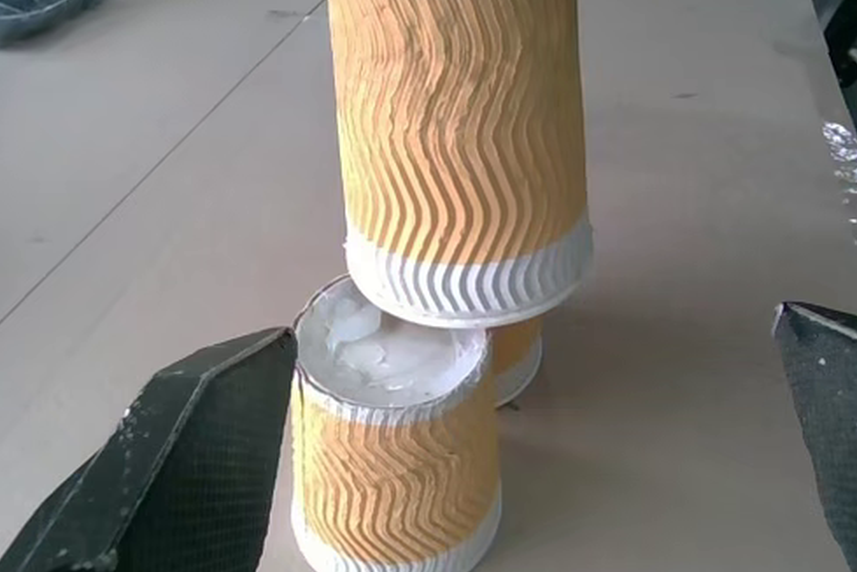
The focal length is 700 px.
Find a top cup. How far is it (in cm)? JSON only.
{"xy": [451, 2], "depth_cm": 13.4}
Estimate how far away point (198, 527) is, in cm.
6.8
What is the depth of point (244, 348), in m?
0.086
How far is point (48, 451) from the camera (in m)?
0.242
